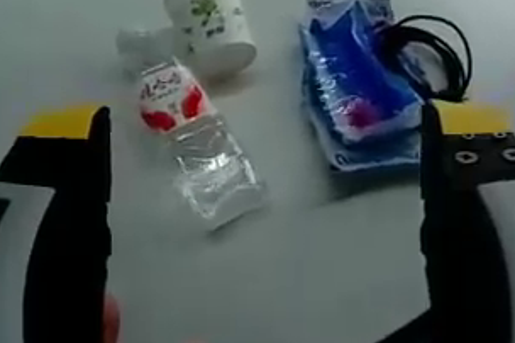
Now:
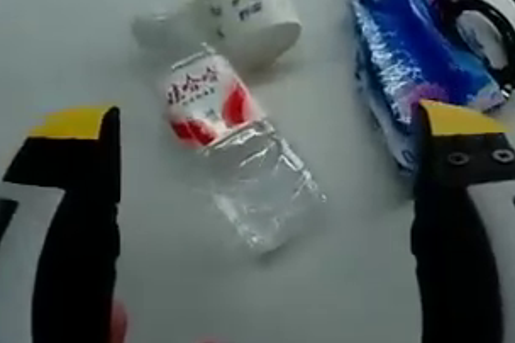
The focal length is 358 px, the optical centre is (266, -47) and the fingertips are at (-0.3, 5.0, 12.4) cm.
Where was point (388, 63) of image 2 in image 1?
[329, 83]
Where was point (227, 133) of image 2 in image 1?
[184, 123]
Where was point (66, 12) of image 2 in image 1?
[62, 27]
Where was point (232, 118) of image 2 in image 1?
[189, 111]
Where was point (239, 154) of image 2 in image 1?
[193, 141]
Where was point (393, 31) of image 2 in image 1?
[336, 56]
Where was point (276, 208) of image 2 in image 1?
[222, 189]
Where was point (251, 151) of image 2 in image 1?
[202, 140]
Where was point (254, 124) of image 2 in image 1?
[206, 118]
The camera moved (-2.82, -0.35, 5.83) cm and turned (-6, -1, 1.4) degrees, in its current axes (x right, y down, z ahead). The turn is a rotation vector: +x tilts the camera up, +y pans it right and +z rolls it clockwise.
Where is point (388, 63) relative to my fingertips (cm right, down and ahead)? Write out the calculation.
Same point in image 1: (329, 83)
Lens distortion: too large to triangulate
Depth: about 24.1 cm
Right of the camera: about 8.9 cm
Down from the camera: about 8.0 cm
Offset = (right, down, depth) - fingertips = (8.9, 8.0, 24.1) - (-0.3, 5.0, 12.4) = (9.2, 3.0, 11.7) cm
Is that point where the fingertips would close? no
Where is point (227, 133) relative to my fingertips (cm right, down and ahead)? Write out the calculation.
Same point in image 1: (184, 123)
Lens distortion: significant, but it mostly cancels in the depth
Without the rotation = (184, 123) rotated by (6, 1, -1.4) degrees = (197, 80)
Parallax in y = 80 - 133 = -53 px
Pixels from centre = 80 - (-47) = 127 px
Depth = (focal length * move down - pixels from centre * move ahead) / parallax = (358 * (-0.35) - 127 * 5.83) / (-53) = (-125.3 - 740.41) / (-53) = -865.71 / (-53) = 16.3 cm
Right of the camera: about -1.9 cm
Down from the camera: about 9.0 cm
Offset = (right, down, depth) - fingertips = (-1.9, 9.0, 16.3) - (-0.3, 5.0, 12.4) = (-1.6, 4.0, 3.9) cm
Is that point where the fingertips would close? no
